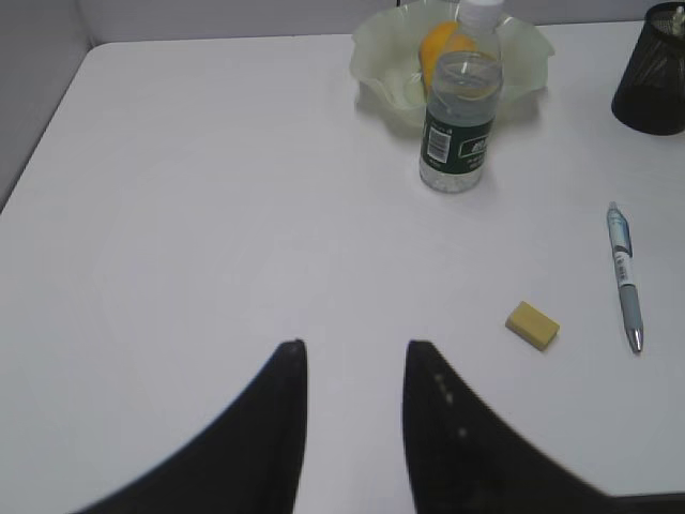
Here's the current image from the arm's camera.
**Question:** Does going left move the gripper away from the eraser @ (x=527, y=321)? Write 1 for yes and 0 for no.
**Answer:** 1

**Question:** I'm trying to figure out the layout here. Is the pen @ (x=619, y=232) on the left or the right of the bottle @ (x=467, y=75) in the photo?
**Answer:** Right

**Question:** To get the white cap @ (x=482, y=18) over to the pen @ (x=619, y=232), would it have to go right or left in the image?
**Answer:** Right

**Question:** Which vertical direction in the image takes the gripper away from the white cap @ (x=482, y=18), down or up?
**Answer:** Down

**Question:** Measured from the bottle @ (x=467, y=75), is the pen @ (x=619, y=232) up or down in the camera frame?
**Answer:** Down

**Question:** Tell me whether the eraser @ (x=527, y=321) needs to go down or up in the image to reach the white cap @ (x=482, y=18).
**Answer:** Up

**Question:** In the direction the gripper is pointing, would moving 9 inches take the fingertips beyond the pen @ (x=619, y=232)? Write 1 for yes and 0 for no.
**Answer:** 0

